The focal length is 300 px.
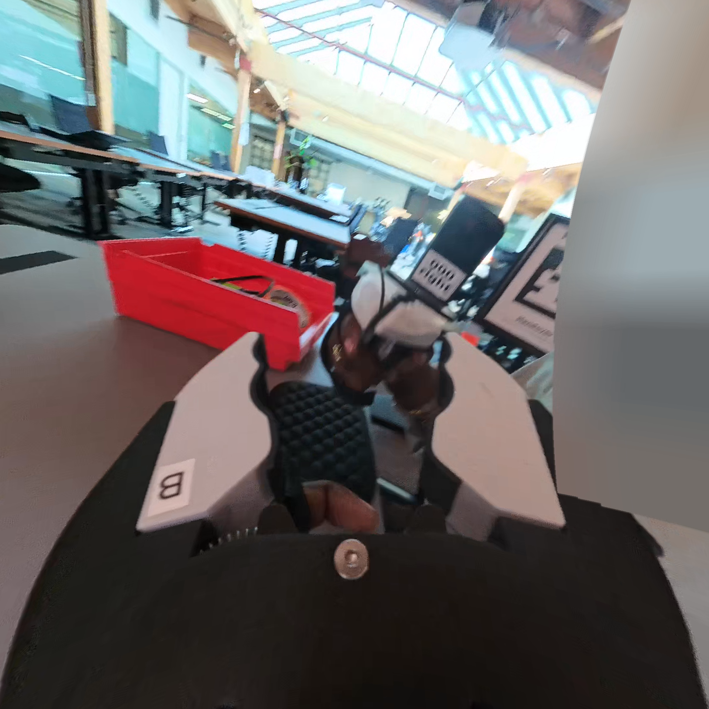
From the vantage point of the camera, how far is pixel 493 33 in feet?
8.487

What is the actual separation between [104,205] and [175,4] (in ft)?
16.550

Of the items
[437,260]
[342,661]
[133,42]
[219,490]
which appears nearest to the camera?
[342,661]

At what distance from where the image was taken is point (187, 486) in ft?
0.212

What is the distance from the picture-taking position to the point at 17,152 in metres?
1.622

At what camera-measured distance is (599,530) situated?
0.057 m

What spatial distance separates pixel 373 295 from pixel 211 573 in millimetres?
137

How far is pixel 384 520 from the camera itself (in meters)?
0.287

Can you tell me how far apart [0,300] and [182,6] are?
7775mm

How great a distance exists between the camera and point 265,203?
2332 millimetres

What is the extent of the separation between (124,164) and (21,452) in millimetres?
3143

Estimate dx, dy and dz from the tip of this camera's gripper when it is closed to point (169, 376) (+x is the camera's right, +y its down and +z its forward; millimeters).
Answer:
(-221, 36, 212)

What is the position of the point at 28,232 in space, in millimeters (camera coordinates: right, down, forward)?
(-673, -253, 615)

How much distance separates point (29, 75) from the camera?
12.098 feet

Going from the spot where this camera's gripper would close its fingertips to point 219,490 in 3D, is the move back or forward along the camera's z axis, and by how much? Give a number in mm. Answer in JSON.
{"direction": "back", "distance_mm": 80}

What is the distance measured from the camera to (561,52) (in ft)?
10.061

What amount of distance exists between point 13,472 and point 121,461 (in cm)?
25.0

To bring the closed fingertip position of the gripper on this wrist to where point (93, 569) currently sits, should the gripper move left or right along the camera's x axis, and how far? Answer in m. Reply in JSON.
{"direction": "left", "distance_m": 0.045}

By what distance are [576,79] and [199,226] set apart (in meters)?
4.882

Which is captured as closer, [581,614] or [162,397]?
[581,614]

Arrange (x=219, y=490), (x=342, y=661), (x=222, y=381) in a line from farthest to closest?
(x=222, y=381) → (x=219, y=490) → (x=342, y=661)

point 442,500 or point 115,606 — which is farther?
point 442,500

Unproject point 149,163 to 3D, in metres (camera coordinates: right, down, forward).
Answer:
(-1.824, -1.696, 2.645)

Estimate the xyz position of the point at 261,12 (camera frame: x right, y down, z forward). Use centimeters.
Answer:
(-150.8, -553.3, 481.0)

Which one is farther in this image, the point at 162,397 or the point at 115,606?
the point at 162,397

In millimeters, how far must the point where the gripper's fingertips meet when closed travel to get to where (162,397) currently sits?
282

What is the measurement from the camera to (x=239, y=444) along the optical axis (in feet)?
0.243
